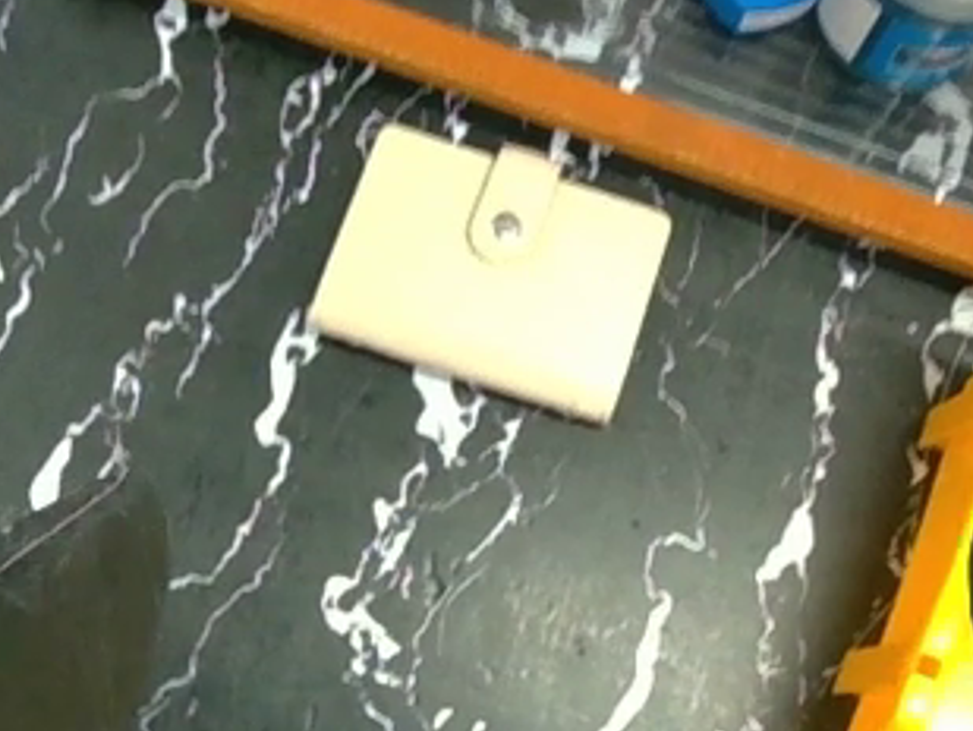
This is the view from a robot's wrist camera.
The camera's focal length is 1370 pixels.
### Moving the card holder near <492, 275> toward the orange tray near <924, 666>: is that a move to the left or to the right in this view?
right

### Is the card holder near <492, 275> narrow enough for a 0.07 meters grip? Yes or no?
No

### Within the camera frame, is the orange tray near <924, 666> situated up or down from the card holder near <492, 275>?
down

